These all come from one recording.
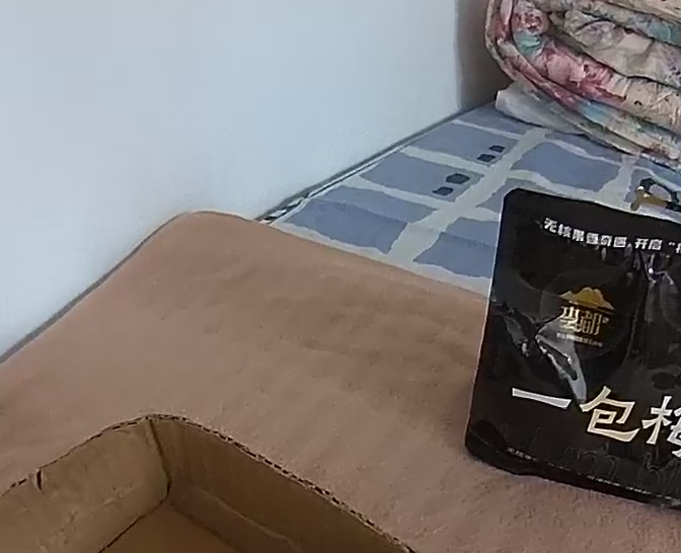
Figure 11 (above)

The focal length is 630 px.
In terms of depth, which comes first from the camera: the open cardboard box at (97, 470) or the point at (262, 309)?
the open cardboard box at (97, 470)
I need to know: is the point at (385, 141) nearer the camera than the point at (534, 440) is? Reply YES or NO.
NO
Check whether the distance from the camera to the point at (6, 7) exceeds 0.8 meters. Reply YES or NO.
NO
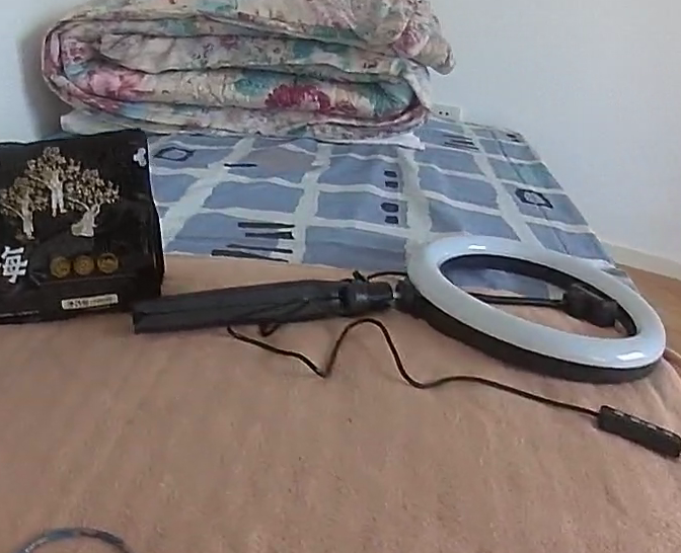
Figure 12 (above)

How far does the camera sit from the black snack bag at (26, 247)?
~0.459 meters
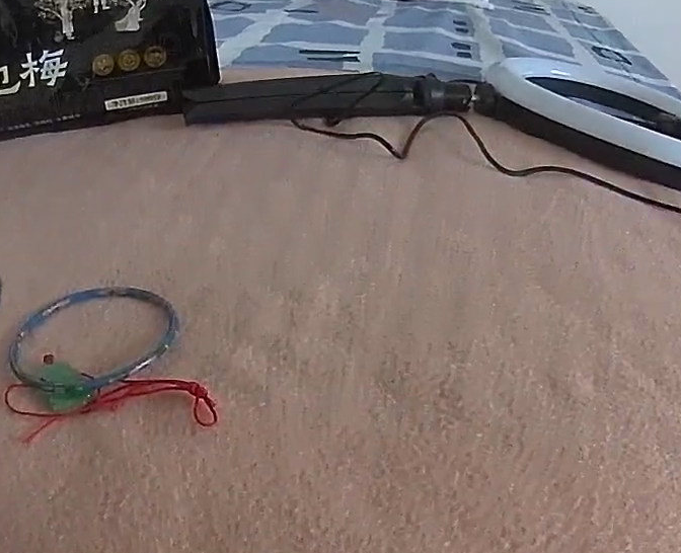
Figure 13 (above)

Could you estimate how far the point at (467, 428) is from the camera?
~0.204 meters
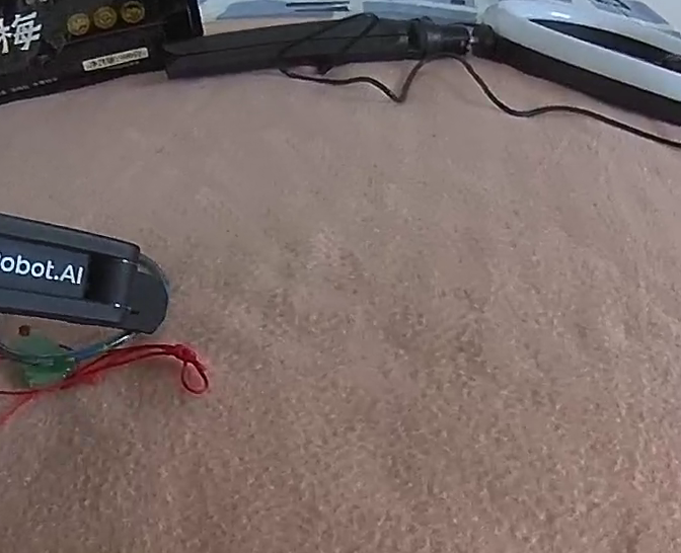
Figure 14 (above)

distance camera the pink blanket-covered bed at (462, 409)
~0.175 meters
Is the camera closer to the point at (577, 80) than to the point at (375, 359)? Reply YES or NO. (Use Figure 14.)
NO
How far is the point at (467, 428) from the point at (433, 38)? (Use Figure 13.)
~0.676 meters
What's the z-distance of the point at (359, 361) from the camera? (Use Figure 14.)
~0.190 meters
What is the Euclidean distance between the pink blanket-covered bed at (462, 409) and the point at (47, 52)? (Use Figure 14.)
~0.389 meters
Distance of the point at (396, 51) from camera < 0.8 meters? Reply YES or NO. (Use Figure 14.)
YES
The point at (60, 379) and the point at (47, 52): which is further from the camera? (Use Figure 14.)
the point at (47, 52)
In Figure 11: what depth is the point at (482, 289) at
~0.495 meters
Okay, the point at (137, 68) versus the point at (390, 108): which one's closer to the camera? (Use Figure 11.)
the point at (137, 68)
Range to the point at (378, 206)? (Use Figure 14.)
~0.263 meters
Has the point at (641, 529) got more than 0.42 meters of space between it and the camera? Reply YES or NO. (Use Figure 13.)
NO
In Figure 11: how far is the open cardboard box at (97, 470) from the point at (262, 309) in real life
~0.210 meters
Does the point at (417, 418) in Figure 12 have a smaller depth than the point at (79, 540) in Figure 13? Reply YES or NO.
NO
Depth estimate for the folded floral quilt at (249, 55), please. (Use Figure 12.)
~1.093 meters
